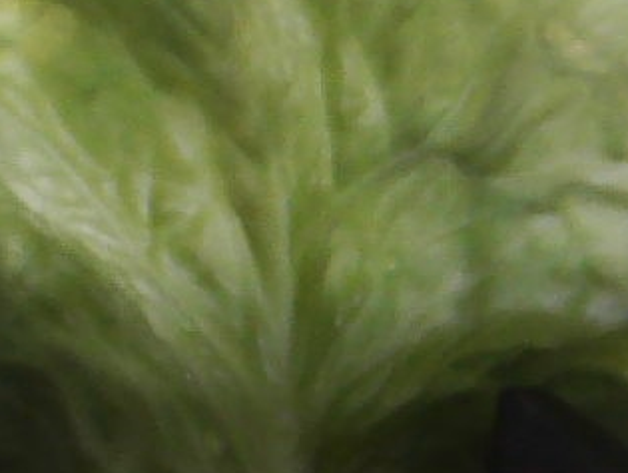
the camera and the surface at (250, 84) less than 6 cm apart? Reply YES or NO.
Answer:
NO
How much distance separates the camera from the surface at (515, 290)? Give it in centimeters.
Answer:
Looks like 11.1 cm.
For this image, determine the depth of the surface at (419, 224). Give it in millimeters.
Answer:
It's about 109 mm away.
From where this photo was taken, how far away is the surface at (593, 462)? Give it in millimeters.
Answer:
Close to 101 mm.
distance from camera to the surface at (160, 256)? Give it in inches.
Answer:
Approximately 4.1 in.
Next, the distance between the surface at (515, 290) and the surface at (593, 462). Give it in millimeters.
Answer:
About 20 mm, straight-line.
